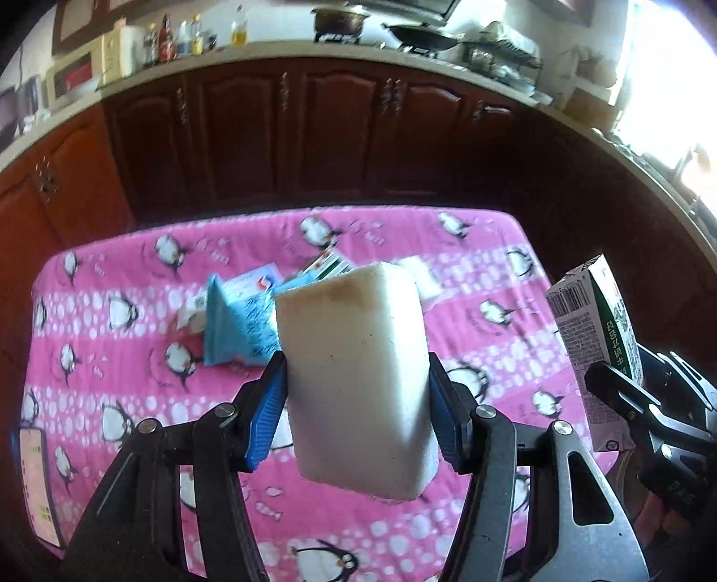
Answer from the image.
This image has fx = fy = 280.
What's the depth of the point at (x=309, y=366) in this frame in metres?
=> The estimated depth of the point at (x=309, y=366) from the camera is 0.102m.
How far is it from the point at (x=377, y=466) over to the point at (x=309, y=366) in metres?
=> The vector from the point at (x=377, y=466) to the point at (x=309, y=366) has a length of 0.047m.
What's the range from the camera to the point at (x=415, y=204) in metres?
=> The distance between the camera and the point at (x=415, y=204) comes out to 1.382m.
At what distance from the camera does the point at (x=331, y=454) appear in metres?
=> The estimated depth of the point at (x=331, y=454) from the camera is 0.097m.
Which of the point at (x=286, y=377) and the point at (x=558, y=226) is at the front, depth-wise?
=> Measured from the camera, the closer of the point at (x=286, y=377) and the point at (x=558, y=226) is the point at (x=286, y=377).
Can you tell how far the point at (x=377, y=466) is from the camera in metres?
=> Looking through the camera, the point at (x=377, y=466) is about 0.088m away.
